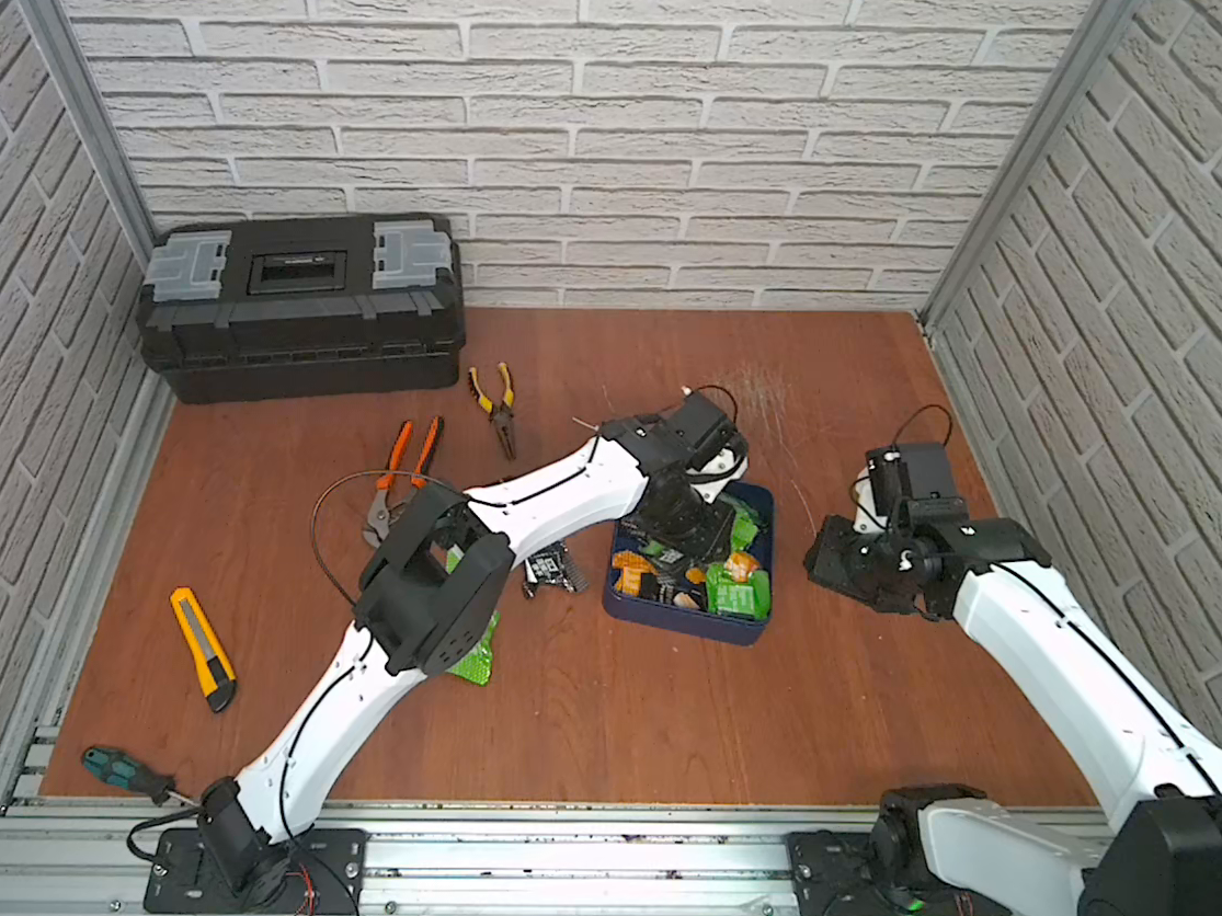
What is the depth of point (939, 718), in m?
0.857
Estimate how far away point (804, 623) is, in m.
0.920
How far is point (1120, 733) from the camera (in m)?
0.452
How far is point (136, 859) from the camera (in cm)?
74.1
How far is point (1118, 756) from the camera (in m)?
0.448
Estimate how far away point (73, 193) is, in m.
0.992
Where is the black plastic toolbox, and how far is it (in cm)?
(344, 302), 100.2 cm
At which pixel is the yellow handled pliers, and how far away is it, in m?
(488, 403), 1.108 m
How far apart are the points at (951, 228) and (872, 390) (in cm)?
26.2
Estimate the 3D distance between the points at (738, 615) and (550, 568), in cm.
21.7
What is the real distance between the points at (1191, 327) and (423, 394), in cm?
87.5
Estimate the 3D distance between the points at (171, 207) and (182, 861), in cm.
81.2
